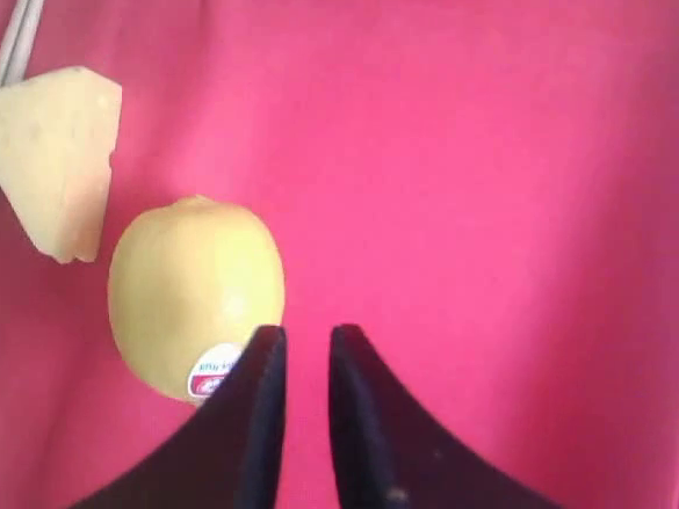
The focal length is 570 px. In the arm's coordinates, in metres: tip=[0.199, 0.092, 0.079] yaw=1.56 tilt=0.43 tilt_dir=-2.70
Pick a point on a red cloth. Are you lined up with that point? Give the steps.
Red cloth: pixel (445, 126)
Going straight down, the gripper lands at: (348, 301)
Gap right in the picture ~ 0.034 m
Gap up in the picture ~ 0.065 m
Picture right, in the arm's axes = (cos(yaw), sin(yaw)) = (cos(1.56), sin(1.56)) = (0.011, 1.000)
Picture up, in the arm's axes = (-sin(yaw), cos(yaw)) = (-1.000, 0.011)
Move = gap right * picture right + gap up * picture up = 0.034 * (0.011, 1.000) + 0.065 * (-1.000, 0.011) = (-0.065, 0.035) m
New position = tip + move = (0.199, 0.092) + (-0.065, 0.035) = (0.134, 0.127) m
Length of the move = sqrt((-0.065)**2 + 0.035**2) = 0.074 m
Lined up (within 0.02 m)? 0.074 >= 0.02, so no
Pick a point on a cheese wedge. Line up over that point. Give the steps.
Cheese wedge: pixel (43, 131)
Going straight down, the gripper lands at: (348, 301)
Gap right in the picture ~ -0.108 m
Gap up in the picture ~ 0.059 m
Picture right, in the arm's axes = (cos(yaw), sin(yaw)) = (cos(1.56), sin(1.56)) = (0.011, 1.000)
Picture up, in the arm's axes = (-sin(yaw), cos(yaw)) = (-1.000, 0.011)
Move = gap right * picture right + gap up * picture up = -0.108 * (0.011, 1.000) + 0.059 * (-1.000, 0.011) = (-0.060, -0.107) m
New position = tip + move = (0.199, 0.092) + (-0.060, -0.107) = (0.139, -0.015) m
Length of the move = sqrt((-0.060)**2 + (-0.107)**2) = 0.123 m
Lined up to begin with (within 0.02 m)? 0.123 >= 0.02, so no
